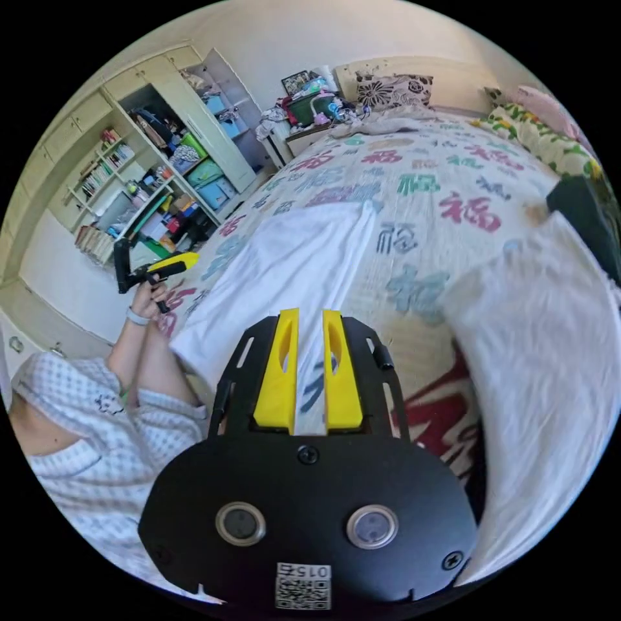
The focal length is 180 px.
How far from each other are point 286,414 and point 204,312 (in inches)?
14.25

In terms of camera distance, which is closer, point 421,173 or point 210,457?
point 210,457

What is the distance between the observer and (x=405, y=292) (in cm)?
22.1

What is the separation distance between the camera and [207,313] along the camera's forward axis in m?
0.341

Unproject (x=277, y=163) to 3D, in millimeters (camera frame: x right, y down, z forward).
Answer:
(-412, -1836, 1727)

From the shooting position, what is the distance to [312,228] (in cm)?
36.2

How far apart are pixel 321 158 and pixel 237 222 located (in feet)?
1.485

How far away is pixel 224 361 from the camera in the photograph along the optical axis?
0.896ft

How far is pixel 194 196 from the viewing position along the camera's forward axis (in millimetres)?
1620

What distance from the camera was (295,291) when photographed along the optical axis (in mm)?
305

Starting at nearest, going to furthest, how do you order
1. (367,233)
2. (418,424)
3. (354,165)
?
(418,424) → (367,233) → (354,165)

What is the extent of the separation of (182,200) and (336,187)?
2.149 meters

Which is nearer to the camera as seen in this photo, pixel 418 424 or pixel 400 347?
pixel 418 424

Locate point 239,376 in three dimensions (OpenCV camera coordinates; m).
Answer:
(-0.032, 0.027, 0.074)

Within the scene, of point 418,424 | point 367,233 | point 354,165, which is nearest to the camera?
point 418,424

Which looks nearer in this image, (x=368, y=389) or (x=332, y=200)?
(x=368, y=389)

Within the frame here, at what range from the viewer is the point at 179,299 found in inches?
18.65

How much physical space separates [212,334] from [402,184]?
0.518 m

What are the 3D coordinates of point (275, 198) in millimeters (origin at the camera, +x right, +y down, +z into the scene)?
(-124, -403, 544)

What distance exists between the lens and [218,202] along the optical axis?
2.011 m

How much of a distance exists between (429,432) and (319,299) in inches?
8.95

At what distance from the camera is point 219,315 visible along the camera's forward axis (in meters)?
0.324

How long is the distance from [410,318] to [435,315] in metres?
0.031
